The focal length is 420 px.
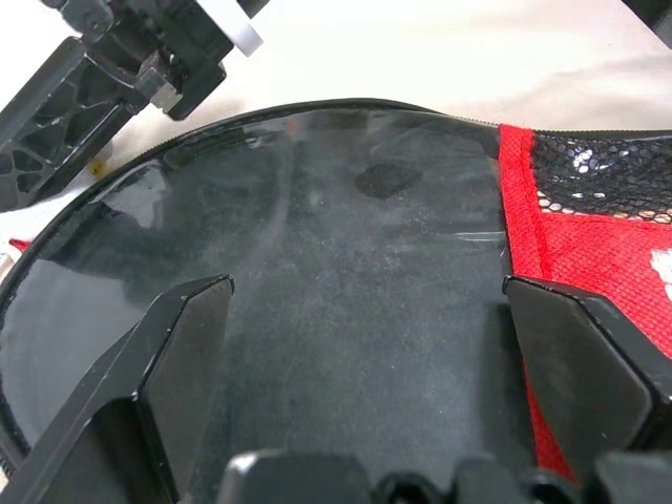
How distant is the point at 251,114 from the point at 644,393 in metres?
0.161

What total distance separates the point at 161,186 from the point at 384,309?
0.322 ft

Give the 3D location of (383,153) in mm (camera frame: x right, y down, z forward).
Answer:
(18, -37, 153)

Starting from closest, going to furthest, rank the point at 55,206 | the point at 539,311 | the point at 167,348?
1. the point at 167,348
2. the point at 539,311
3. the point at 55,206

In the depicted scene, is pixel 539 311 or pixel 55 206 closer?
pixel 539 311

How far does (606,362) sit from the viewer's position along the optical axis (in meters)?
0.067

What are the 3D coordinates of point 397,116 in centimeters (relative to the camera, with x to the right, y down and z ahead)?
(2.4, -5.5, 16.4)

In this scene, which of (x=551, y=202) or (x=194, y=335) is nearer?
(x=194, y=335)

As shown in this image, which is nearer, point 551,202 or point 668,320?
point 668,320

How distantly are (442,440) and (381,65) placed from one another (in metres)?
0.217

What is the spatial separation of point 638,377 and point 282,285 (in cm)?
8.4

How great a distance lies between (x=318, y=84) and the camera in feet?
0.774

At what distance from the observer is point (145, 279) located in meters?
0.129

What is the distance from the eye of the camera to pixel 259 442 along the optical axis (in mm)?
94

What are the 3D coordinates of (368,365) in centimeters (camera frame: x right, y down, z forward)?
(0.8, 2.8, 10.3)

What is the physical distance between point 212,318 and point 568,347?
73mm

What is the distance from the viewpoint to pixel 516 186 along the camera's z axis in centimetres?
13.3

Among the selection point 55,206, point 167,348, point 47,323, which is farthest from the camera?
point 55,206

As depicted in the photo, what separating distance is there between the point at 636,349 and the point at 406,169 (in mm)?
95

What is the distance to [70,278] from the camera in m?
0.130

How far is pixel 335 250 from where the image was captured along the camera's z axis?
12.6cm

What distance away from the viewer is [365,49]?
25.9 cm

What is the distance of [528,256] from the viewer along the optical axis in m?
0.115
